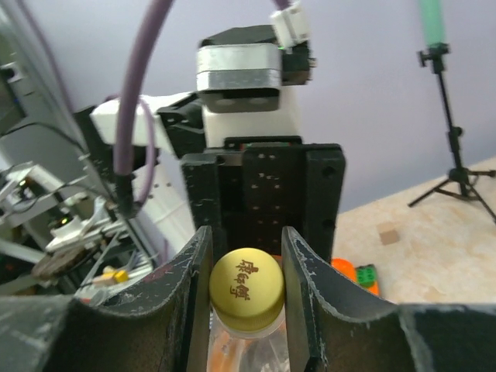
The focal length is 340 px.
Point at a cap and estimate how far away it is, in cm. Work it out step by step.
Location: (246, 283)
Endpoints: (246, 248), (246, 332)
Size in the image = 332 − 248 = 84 px
True size ≈ 3.0 cm
Depth = focal length × true size ÷ size in the image = 340 × 3.0 ÷ 84 = 12.1 cm
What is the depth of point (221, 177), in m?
0.212
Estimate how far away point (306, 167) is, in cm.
19.2
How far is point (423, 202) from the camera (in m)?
0.725
